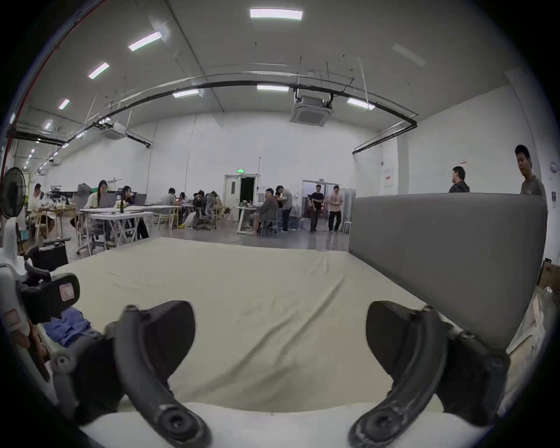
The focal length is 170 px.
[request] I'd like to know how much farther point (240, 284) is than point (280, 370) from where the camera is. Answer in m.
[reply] approximately 0.45m
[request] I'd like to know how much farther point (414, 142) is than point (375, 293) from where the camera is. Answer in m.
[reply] approximately 4.75m
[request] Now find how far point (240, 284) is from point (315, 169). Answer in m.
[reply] approximately 7.29m
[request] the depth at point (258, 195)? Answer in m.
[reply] approximately 7.06m
